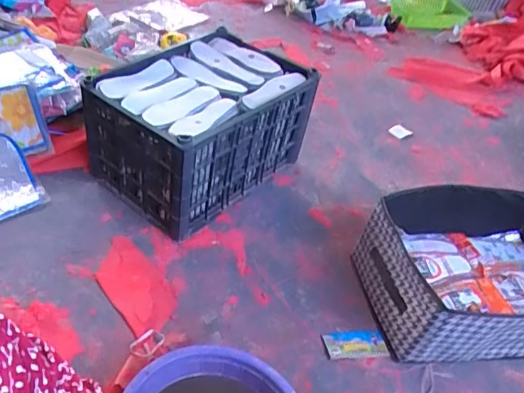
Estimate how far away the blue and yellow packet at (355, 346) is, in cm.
94.2
